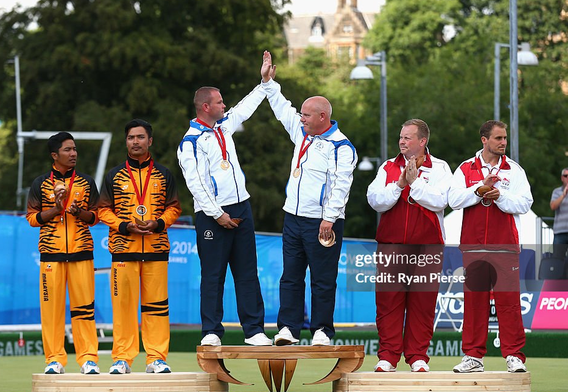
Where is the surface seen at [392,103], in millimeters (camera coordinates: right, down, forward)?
(3944, -3338, 78873)

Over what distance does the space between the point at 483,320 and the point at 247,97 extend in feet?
8.75

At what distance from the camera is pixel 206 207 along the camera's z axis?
17.3 meters

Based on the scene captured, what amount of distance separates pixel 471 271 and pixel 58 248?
3.33 meters

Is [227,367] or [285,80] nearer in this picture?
[227,367]

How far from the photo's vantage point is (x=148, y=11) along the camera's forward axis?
7213 cm

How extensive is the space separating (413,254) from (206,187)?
1.74 m

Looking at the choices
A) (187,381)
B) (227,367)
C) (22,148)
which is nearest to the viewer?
(187,381)

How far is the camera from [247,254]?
702 inches

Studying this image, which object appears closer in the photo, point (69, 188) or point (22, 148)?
point (69, 188)

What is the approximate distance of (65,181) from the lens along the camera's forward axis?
711 inches

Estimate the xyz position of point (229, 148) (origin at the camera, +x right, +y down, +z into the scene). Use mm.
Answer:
(-445, -384, 17719)

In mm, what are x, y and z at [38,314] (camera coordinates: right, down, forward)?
(-3539, 1704, 31362)

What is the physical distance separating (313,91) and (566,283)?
1947 inches

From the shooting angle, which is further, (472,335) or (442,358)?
(442,358)

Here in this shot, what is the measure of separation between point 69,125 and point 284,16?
889 cm

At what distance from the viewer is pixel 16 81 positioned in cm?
7082

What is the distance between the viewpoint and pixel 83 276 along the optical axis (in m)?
17.7

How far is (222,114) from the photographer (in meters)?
17.8

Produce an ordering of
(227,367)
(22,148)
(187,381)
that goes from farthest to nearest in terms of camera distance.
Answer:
(22,148)
(227,367)
(187,381)

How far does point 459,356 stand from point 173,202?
11.5 m

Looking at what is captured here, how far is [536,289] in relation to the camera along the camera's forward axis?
29060 mm

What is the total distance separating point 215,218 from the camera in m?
17.3
